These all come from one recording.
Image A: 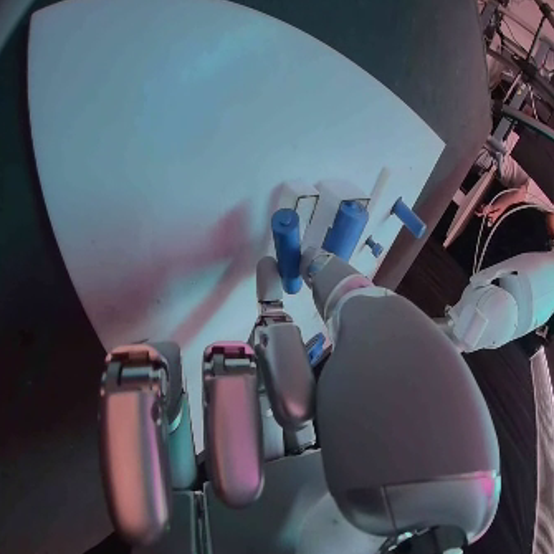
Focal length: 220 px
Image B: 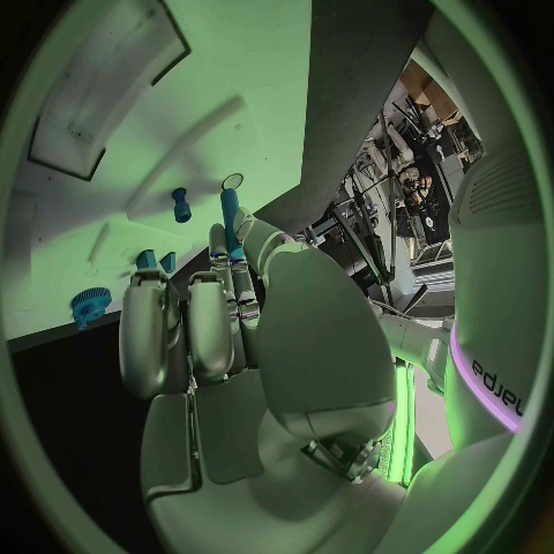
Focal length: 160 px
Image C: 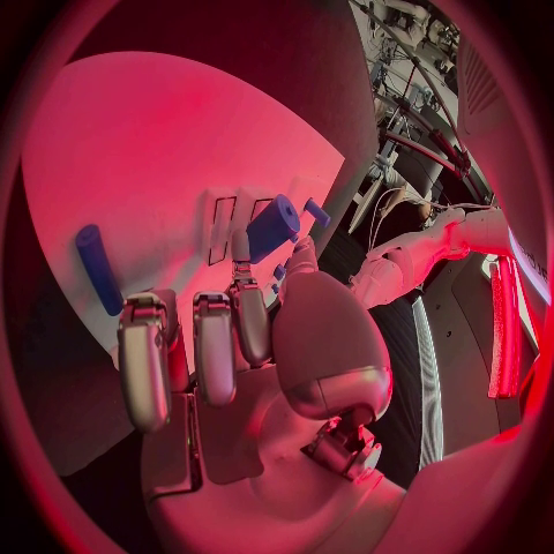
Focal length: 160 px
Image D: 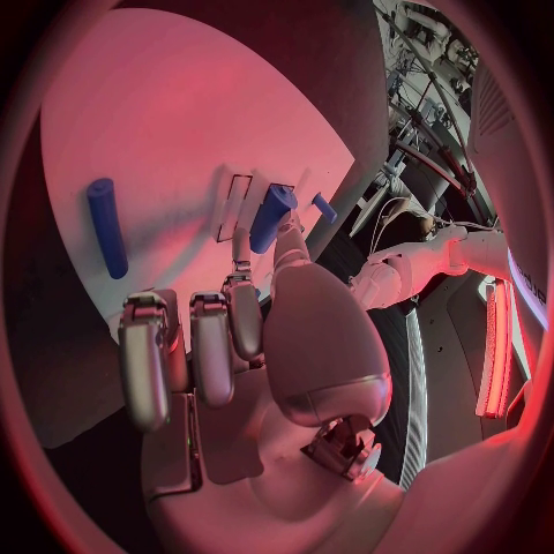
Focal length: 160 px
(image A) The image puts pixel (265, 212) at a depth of 0.134 metres.
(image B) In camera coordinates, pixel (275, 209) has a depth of 0.283 metres.
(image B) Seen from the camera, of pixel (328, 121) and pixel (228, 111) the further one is pixel (328, 121).
